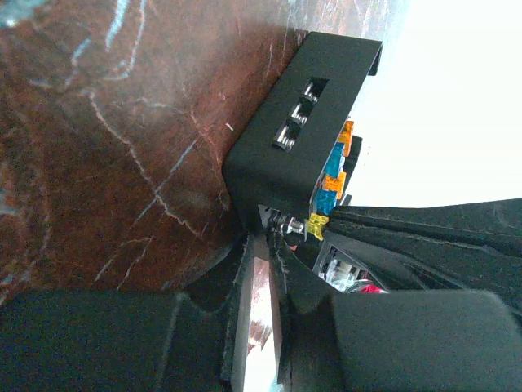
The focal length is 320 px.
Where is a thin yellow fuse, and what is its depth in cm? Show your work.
Position in the image: (318, 220)
Endpoints: (314, 235), (319, 214)
Apparent size = √((319 − 314)² + (235 − 214)²) = 22 px
Real size ≈ 1.0 cm
Depth = focal length × real size ÷ apparent size = 320 × 1.0 ÷ 22 = 14.5 cm
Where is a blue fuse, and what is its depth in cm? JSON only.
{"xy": [336, 163], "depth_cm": 13.3}
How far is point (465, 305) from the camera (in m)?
0.033
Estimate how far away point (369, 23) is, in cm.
26.4
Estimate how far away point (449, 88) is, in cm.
60.2
